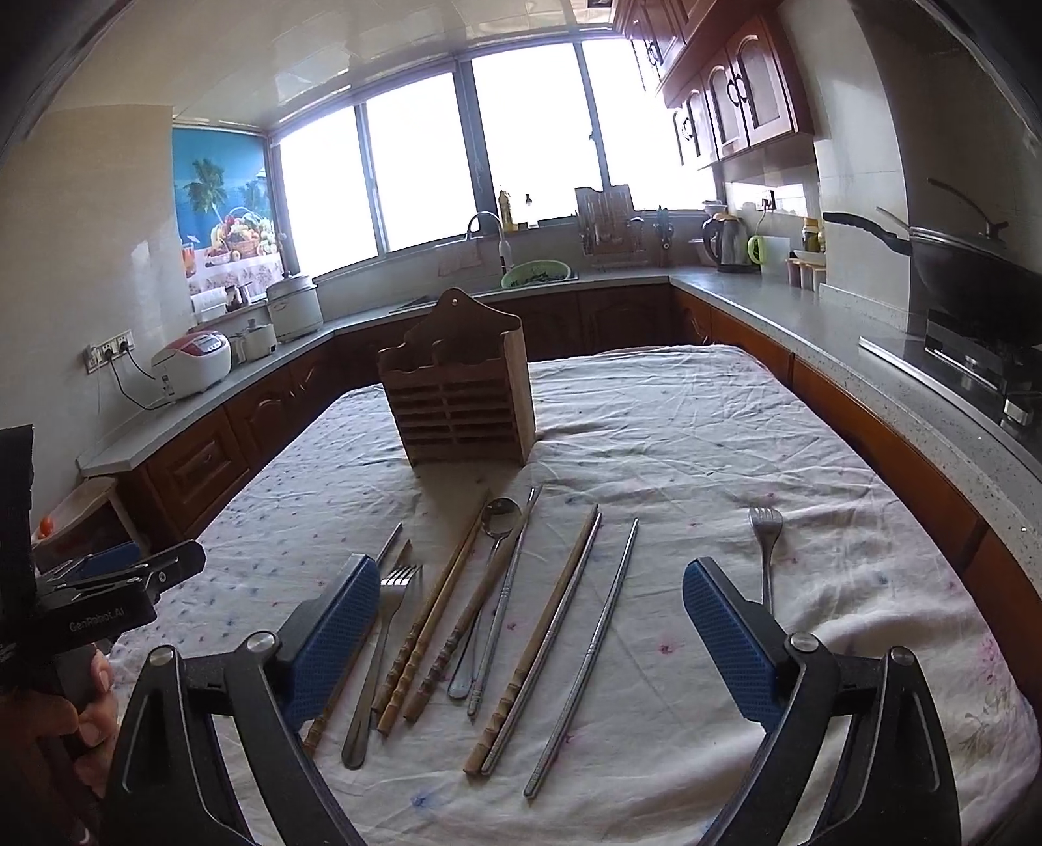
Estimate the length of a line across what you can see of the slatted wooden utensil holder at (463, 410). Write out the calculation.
Physical span ≈ 18.9 cm
Edge pixels: (443, 293), (465, 460)
Span in pixels = √((465 − 443)² + (460 − 293)²) = 168 px
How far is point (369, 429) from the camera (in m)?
0.575
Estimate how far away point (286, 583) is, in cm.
29.7
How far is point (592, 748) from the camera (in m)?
0.159
